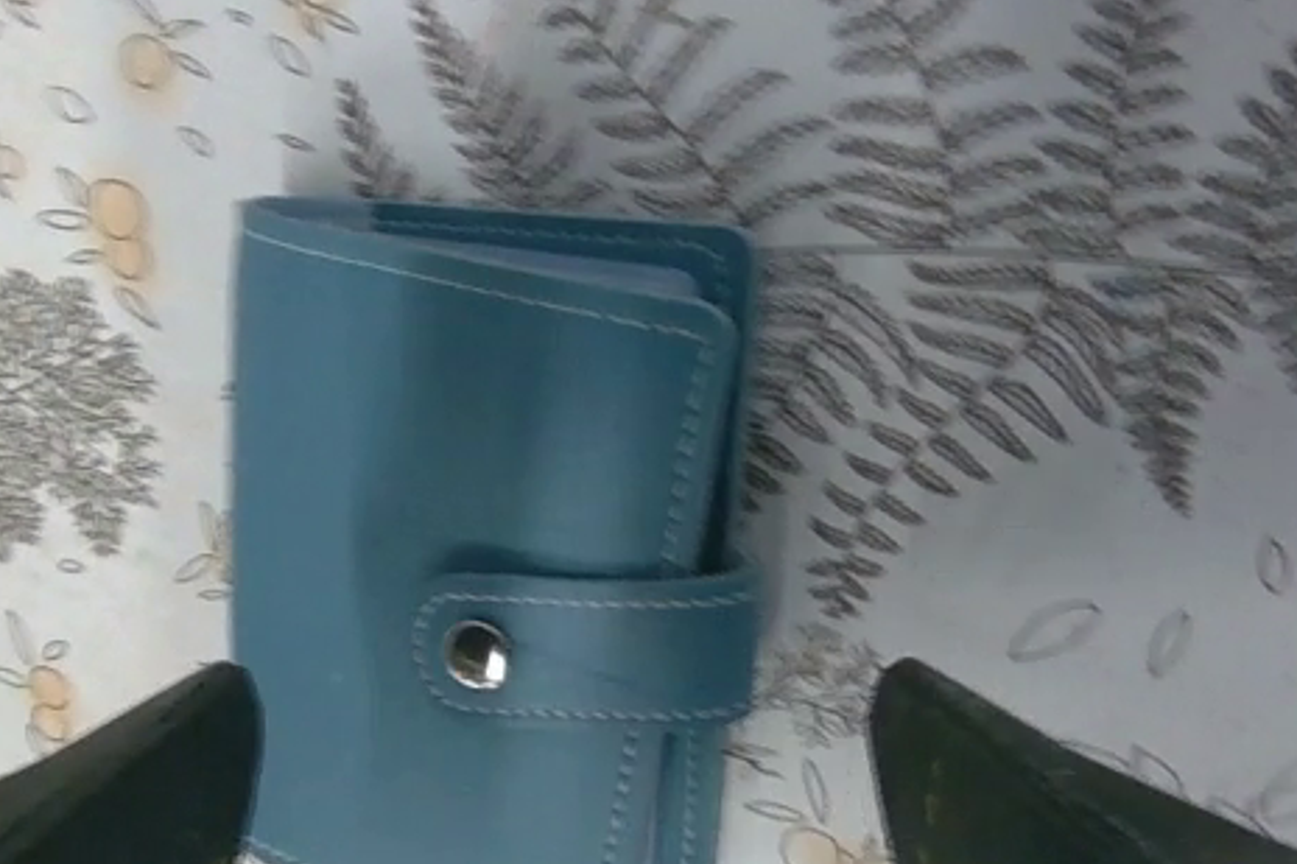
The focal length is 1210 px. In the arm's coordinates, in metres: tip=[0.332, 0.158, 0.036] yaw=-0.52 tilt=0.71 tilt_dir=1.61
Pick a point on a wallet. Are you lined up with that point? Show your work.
Wallet: pixel (493, 608)
Going straight down, the gripper lands at: (597, 655)
Offset right in the picture ≈ -0.015 m
Offset up in the picture ≈ 0.005 m
Picture right, in the arm's axes = (cos(yaw), sin(yaw)) = (cos(-0.52), sin(-0.52)) = (0.868, -0.497)
Picture up, in the arm's axes = (-sin(yaw), cos(yaw)) = (0.497, 0.868)
Move = offset right × picture right + offset up × picture up = -0.015 × (0.868, -0.497) + 0.005 × (0.497, 0.868) = (-0.011, 0.012) m
Goal = tip + move = (0.332, 0.158) + (-0.011, 0.012) = (0.321, 0.170) m
Distance to move = √((-0.011)² + 0.012²) = 0.016 m
Lined up (within 0.02 m)? 0.016 < 0.02, so yes
